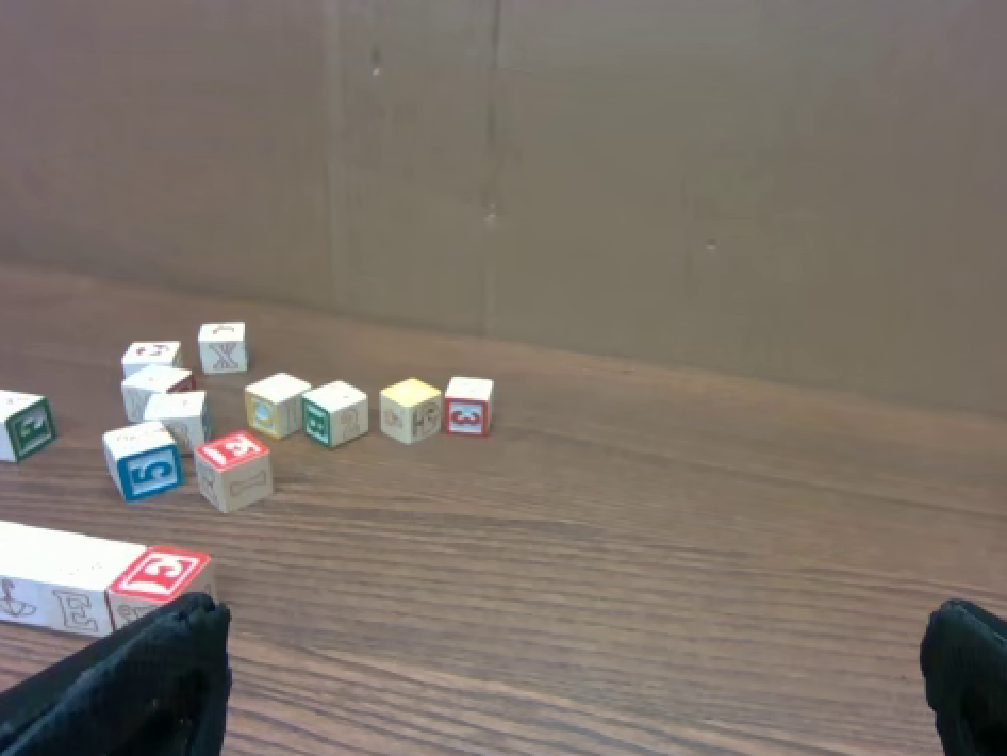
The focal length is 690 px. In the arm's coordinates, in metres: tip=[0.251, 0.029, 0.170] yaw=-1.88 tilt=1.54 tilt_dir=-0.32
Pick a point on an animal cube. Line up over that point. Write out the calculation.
Animal cube: at (7, 426)
Where the gripper would land: below the picture
Error right in the picture ≈ -0.322 m
Error up in the picture ≈ 0.268 m
Picture right, in the arm's axes = (cos(yaw), sin(yaw)) = (cos(-1.88), sin(-1.88)) = (-0.304, -0.953)
Picture up, in the arm's axes = (-sin(yaw), cos(yaw)) = (0.953, -0.304)
Move = error right × picture right + error up × picture up = -0.322 × (-0.304, -0.953) + 0.268 × (0.953, -0.304) = (0.353, 0.225) m
Target = tip + move = (0.251, 0.029) + (0.353, 0.225) = (0.604, 0.254) m
Length of the move = √(0.353² + 0.225²) = 0.419 m
Lined up before the move (within 0.02 m)? 0.419 ≥ 0.02, so no
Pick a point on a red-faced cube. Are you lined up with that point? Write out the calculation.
Red-faced cube: at (469, 390)
Where the gripper would land: below the picture
Error right in the picture ≈ -0.071 m
Error up in the picture ≈ 0.355 m
Picture right, in the arm's axes = (cos(yaw), sin(yaw)) = (cos(-1.88), sin(-1.88)) = (-0.304, -0.953)
Picture up, in the arm's axes = (-sin(yaw), cos(yaw)) = (0.953, -0.304)
Move = error right × picture right + error up × picture up = -0.071 × (-0.304, -0.953) + 0.355 × (0.953, -0.304) = (0.360, -0.040) m
Target = tip + move = (0.251, 0.029) + (0.360, -0.040) = (0.611, -0.011) m
Length of the move = √(0.360² + (-0.040)²) = 0.362 m
Lined up (within 0.02 m)? 0.362 ≥ 0.02, so no
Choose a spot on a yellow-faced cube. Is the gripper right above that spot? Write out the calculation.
Yellow-faced cube: at (409, 401)
Where the gripper would land: below the picture
Error right in the picture ≈ -0.107 m
Error up in the picture ≈ 0.333 m
Picture right, in the arm's axes = (cos(yaw), sin(yaw)) = (cos(-1.88), sin(-1.88)) = (-0.304, -0.953)
Picture up, in the arm's axes = (-sin(yaw), cos(yaw)) = (0.953, -0.304)
Move = error right × picture right + error up × picture up = -0.107 × (-0.304, -0.953) + 0.333 × (0.953, -0.304) = (0.350, 0.001) m
Target = tip + move = (0.251, 0.029) + (0.350, 0.001) = (0.601, 0.030) m
Length of the move = √(0.350² + 0.001²) = 0.350 m
Lined up (within 0.02 m)? 0.350 ≥ 0.02, so no
